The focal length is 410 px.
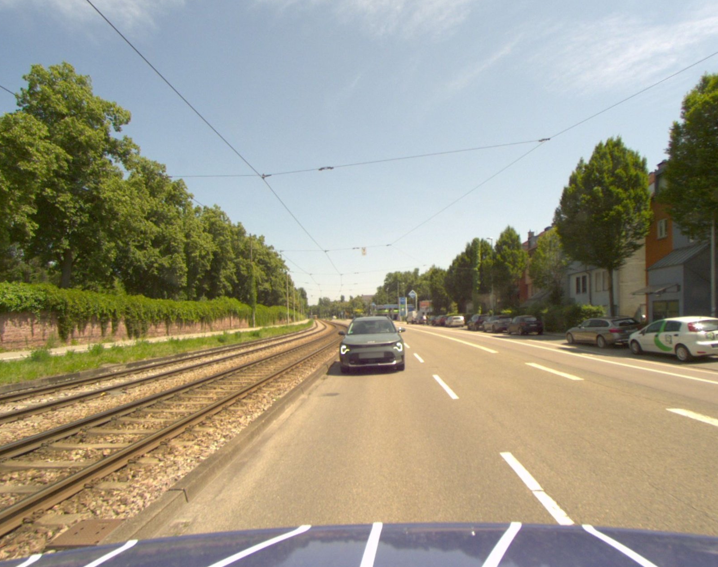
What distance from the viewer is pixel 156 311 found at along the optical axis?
29.5 meters

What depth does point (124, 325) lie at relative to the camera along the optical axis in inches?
1028

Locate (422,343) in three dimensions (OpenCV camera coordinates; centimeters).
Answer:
(351, 337, 2212)

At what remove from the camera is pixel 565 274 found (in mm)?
34112

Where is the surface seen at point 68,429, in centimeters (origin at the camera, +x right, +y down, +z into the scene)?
(-456, 232, 651)

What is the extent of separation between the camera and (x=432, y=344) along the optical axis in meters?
21.0

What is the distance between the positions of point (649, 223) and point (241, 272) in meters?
50.0

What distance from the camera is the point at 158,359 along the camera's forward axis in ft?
49.4

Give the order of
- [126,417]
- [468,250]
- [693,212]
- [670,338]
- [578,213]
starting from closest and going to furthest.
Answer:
[126,417], [670,338], [693,212], [578,213], [468,250]

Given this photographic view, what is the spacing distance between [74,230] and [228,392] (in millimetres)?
23515

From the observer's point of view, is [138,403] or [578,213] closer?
[138,403]

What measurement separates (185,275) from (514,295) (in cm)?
3344

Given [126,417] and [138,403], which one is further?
[138,403]

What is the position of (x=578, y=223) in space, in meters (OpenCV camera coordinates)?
(14.10, -3.75, 25.95)

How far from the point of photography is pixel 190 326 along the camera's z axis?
3562cm

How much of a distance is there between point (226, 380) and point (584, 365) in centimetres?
1080

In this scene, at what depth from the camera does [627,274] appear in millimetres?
29084

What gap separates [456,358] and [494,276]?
32243mm

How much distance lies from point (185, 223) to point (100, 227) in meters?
13.2

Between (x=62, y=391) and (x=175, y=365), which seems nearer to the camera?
(x=62, y=391)

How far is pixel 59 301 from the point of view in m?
20.2

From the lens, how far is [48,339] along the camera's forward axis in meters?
19.7

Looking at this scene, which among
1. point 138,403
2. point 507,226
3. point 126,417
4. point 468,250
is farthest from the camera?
point 468,250
